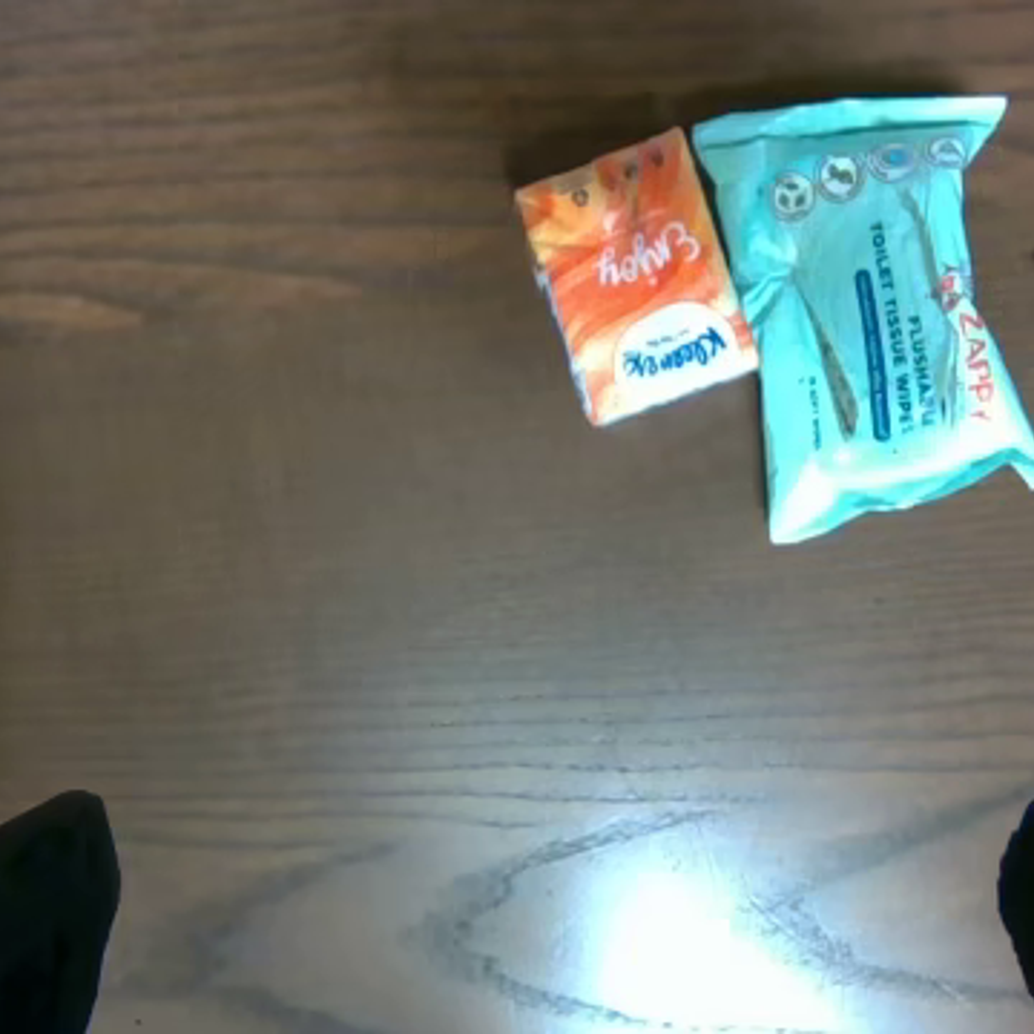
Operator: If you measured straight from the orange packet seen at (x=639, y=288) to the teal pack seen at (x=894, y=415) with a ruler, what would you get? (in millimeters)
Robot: 80 millimeters.
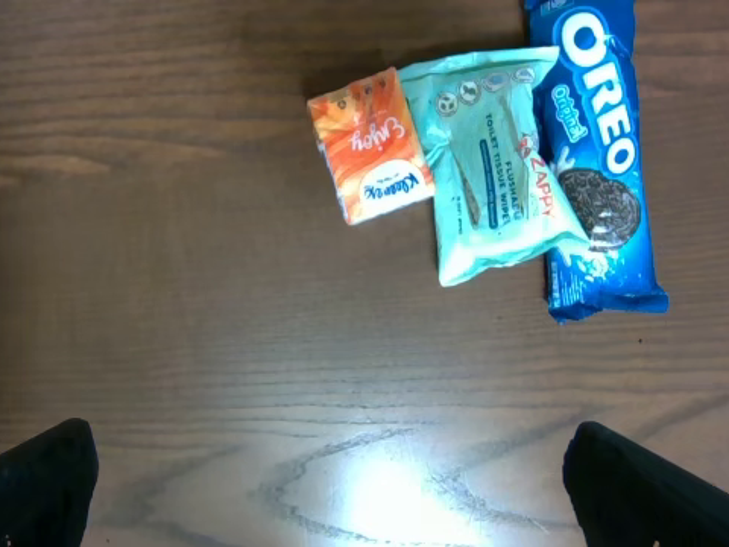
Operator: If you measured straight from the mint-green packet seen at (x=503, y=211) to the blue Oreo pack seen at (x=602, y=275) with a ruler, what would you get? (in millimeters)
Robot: 66 millimeters.
